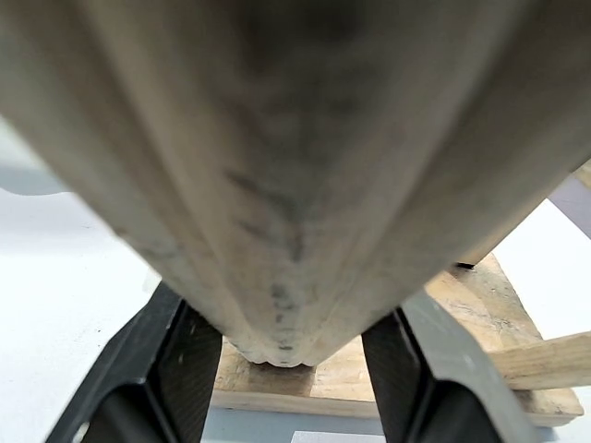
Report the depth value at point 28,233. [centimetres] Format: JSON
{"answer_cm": 17.8}
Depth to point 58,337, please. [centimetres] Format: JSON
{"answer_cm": 14.3}
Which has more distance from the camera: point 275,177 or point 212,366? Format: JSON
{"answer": "point 212,366"}
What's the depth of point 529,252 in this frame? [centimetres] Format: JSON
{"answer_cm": 26.6}
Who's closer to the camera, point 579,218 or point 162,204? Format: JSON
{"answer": "point 162,204"}
